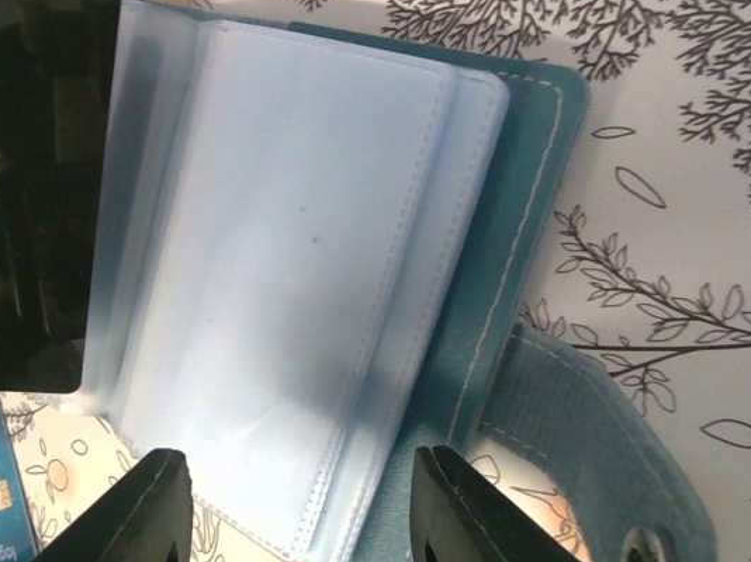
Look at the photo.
Query: Between the metal snap and the image centre, which has the smaller pixel x-coordinate, the centre or the object?
Result: the centre
Query: Which side should I shove the metal snap from, left or right, so it slides out of the frame across the closer side edge?
Result: left
